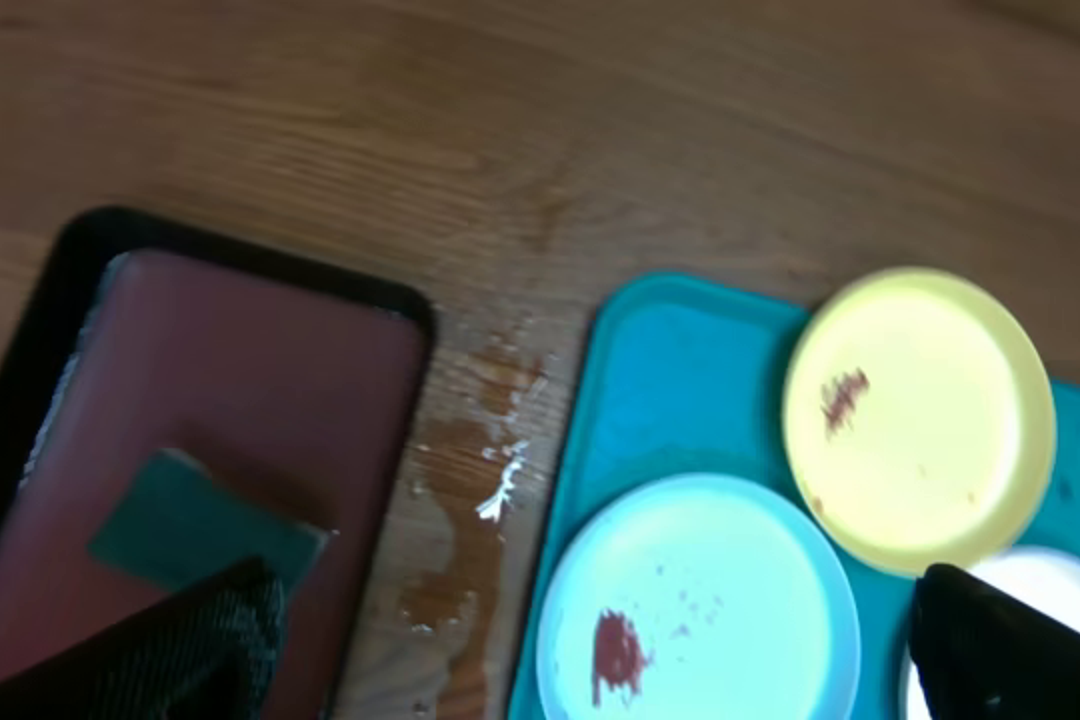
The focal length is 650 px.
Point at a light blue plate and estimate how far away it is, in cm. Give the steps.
Location: (697, 613)
Edges: (545, 596), (853, 596)
Size in the image = 853 - 545 = 308 px
Physical size ≈ 17.9 cm
Distance = focal length × physical size / size in the image = 650 × 17.9 / 308 = 37.8 cm
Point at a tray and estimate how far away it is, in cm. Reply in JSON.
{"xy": [655, 381], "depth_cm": 39.4}
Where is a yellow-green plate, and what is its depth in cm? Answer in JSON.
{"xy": [923, 419], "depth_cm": 41.5}
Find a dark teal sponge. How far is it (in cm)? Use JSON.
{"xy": [195, 525], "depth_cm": 31.0}
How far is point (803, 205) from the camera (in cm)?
44.0
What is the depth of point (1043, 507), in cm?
43.2
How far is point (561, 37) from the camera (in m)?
0.426
